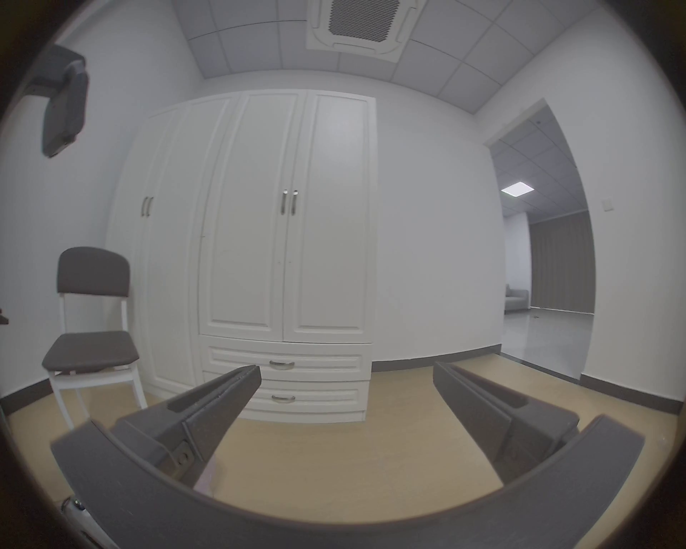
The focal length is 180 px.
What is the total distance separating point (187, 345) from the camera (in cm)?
67.7

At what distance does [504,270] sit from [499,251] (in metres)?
0.20

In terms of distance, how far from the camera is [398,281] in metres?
1.40

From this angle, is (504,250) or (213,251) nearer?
(213,251)

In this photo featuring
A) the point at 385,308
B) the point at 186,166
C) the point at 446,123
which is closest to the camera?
the point at 186,166

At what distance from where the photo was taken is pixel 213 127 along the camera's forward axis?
2.285 ft

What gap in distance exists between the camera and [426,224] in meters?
1.45

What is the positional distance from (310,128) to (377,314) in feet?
4.15

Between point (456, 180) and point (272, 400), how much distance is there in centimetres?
221.5

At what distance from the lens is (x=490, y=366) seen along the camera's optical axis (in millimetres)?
1289

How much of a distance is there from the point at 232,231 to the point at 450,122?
245.6cm

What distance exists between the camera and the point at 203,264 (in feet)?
2.29

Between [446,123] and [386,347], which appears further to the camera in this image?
[446,123]

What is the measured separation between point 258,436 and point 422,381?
1.15 meters

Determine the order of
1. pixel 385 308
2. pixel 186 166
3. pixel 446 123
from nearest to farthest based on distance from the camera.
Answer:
1. pixel 186 166
2. pixel 385 308
3. pixel 446 123

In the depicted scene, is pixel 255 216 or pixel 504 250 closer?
pixel 255 216

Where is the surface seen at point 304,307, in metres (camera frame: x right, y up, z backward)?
(-0.162, -0.137, -0.765)

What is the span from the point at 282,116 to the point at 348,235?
2.411 feet

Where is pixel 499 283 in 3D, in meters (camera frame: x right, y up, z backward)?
(1.643, -0.087, -1.589)

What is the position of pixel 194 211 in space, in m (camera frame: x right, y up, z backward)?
(-0.693, 0.297, -0.692)

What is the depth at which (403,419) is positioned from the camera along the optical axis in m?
0.81

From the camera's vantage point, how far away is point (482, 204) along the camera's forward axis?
1569mm

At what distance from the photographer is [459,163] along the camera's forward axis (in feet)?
5.03
